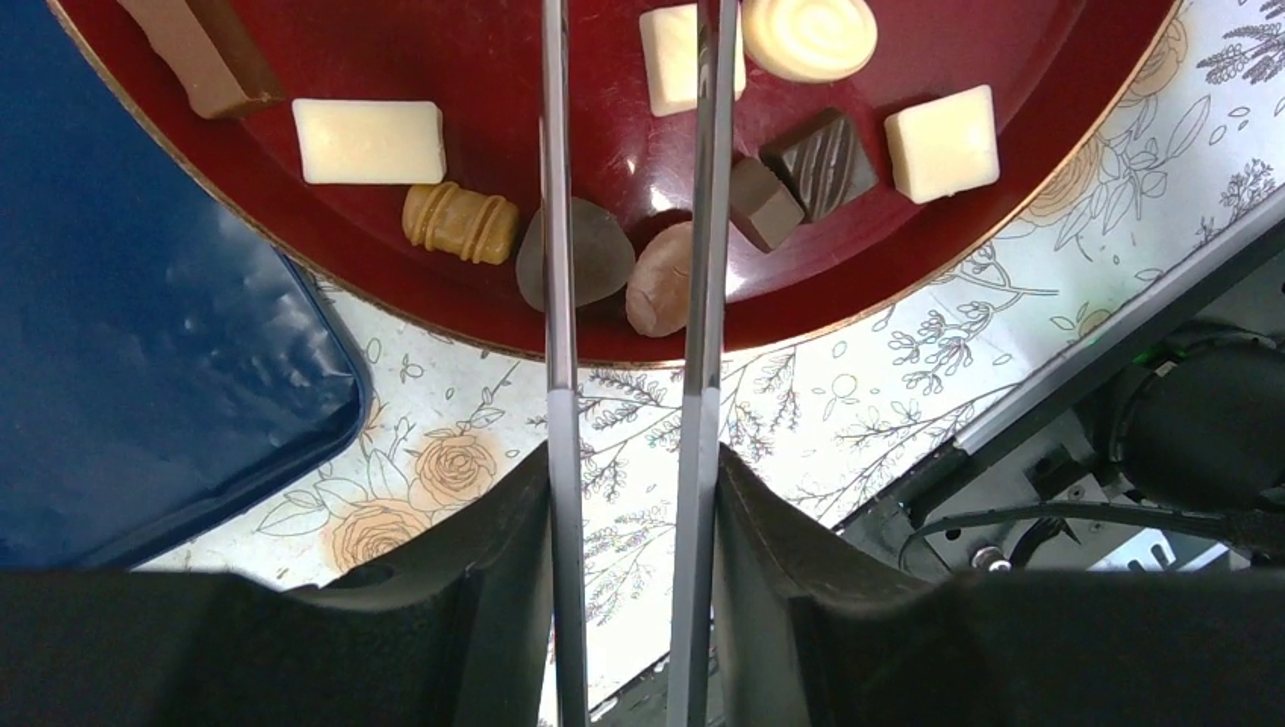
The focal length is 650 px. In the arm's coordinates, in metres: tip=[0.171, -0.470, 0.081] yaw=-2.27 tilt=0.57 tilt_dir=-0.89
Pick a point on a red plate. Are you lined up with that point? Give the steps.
Red plate: pixel (447, 52)
Spot straight below the gripper: (612, 360)
Offset right in the picture ≈ -0.045 m
Offset up in the picture ≈ 0.093 m
Picture right, in the arm's axes = (cos(yaw), sin(yaw)) = (cos(-2.27), sin(-2.27)) = (-0.644, -0.765)
Picture up, in the arm's axes = (-sin(yaw), cos(yaw)) = (0.765, -0.644)
Move = offset right · picture right + offset up · picture up = -0.045 · (-0.644, -0.765) + 0.093 · (0.765, -0.644) = (0.100, -0.025) m
New position = tip + move = (0.171, -0.470) + (0.100, -0.025) = (0.271, -0.495) m
Length of the move = √(0.100² + (-0.025)²) = 0.103 m
Lined up (within 0.02 m)? 0.103 ≥ 0.02, so no
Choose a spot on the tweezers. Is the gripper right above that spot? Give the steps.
Tweezers: pixel (569, 665)
Spot straight below the gripper: (612, 360)
Offset right in the picture ≈ -0.017 m
Offset up in the picture ≈ -0.025 m
Picture right, in the arm's axes = (cos(yaw), sin(yaw)) = (cos(-2.27), sin(-2.27)) = (-0.644, -0.765)
Picture up, in the arm's axes = (-sin(yaw), cos(yaw)) = (0.765, -0.644)
Move = offset right · picture right + offset up · picture up = -0.017 · (-0.644, -0.765) + (-0.025) · (0.765, -0.644) = (-0.008, 0.029) m
New position = tip + move = (0.171, -0.470) + (-0.008, 0.029) = (0.163, -0.441) m
Length of the move = √((-0.008)² + 0.029²) = 0.030 m
Lined up (within 0.02 m)? 0.030 ≥ 0.02, so no
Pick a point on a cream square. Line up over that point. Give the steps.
Cream square: pixel (943, 150)
Spot straight below the gripper: (612, 360)
Offset right in the picture ≈ 0.095 m
Offset up in the picture ≈ 0.067 m
Picture right, in the arm's axes = (cos(yaw), sin(yaw)) = (cos(-2.27), sin(-2.27)) = (-0.644, -0.765)
Picture up, in the arm's axes = (-sin(yaw), cos(yaw)) = (0.765, -0.644)
Move = offset right · picture right + offset up · picture up = 0.095 · (-0.644, -0.765) + 0.067 · (0.765, -0.644) = (-0.010, -0.116) m
New position = tip + move = (0.171, -0.470) + (-0.010, -0.116) = (0.161, -0.586) m
Length of the move = √((-0.010)² + (-0.116)²) = 0.116 m
Lined up already (within 0.02 m)? 0.116 ≥ 0.02, so no
